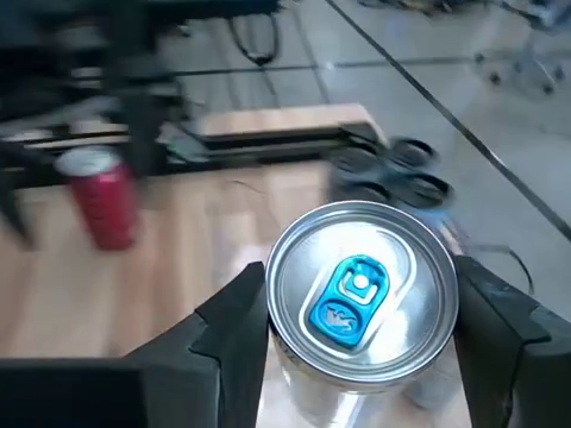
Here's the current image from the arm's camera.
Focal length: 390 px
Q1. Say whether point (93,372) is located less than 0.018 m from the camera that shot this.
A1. No

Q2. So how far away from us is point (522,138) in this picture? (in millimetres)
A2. 2410

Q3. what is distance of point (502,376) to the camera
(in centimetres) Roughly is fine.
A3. 6

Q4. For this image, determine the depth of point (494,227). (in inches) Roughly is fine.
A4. 71

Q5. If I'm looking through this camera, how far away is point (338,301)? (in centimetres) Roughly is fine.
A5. 10

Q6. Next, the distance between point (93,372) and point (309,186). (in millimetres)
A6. 580

